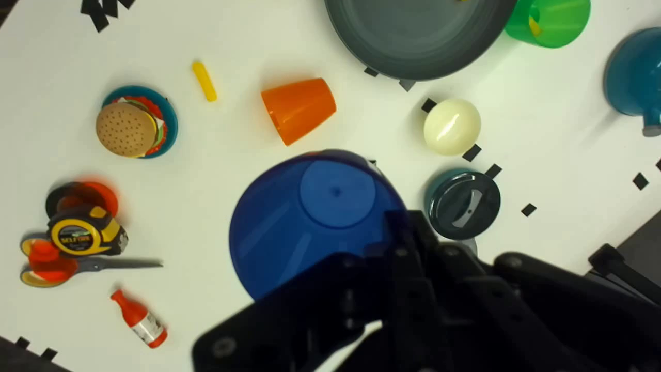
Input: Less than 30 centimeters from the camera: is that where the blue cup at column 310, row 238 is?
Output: Yes.
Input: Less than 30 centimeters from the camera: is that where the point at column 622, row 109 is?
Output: No.
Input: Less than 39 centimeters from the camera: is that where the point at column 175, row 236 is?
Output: No.
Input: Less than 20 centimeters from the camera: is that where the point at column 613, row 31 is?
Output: No.
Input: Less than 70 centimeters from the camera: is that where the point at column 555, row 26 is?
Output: Yes.
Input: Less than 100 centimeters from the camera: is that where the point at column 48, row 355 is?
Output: Yes.
